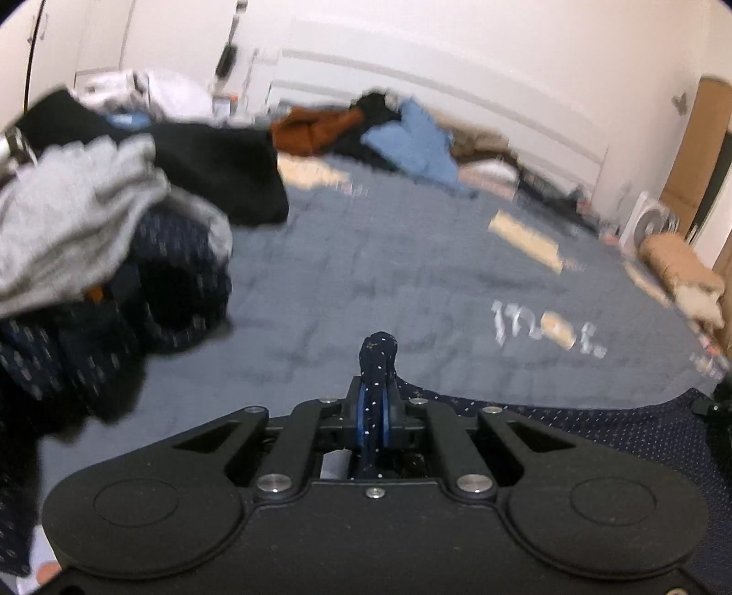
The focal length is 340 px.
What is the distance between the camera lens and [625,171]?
1.480m

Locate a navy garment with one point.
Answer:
(376, 360)

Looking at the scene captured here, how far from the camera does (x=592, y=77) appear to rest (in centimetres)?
123.6

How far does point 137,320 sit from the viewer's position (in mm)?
181

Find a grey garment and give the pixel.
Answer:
(78, 220)

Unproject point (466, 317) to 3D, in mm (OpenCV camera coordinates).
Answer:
(104, 19, 379)

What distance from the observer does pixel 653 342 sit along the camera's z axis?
49.2 centimetres

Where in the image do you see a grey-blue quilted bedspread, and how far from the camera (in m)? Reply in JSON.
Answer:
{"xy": [411, 255], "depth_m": 0.469}

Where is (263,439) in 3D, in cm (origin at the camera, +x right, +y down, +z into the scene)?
(-3.1, 3.8, 8.6)

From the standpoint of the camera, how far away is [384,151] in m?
0.849

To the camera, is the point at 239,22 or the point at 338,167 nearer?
the point at 338,167

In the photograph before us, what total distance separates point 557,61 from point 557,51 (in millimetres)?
56

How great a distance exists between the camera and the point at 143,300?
0.187m

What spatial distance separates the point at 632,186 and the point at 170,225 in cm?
221.5

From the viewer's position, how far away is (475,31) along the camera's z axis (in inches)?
47.22

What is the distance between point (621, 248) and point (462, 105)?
95.7 centimetres

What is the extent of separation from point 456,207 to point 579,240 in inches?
19.49

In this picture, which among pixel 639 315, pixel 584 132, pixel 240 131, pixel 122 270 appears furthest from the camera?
pixel 584 132

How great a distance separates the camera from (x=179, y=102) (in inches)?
26.54

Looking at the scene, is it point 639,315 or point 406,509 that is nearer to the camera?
point 406,509
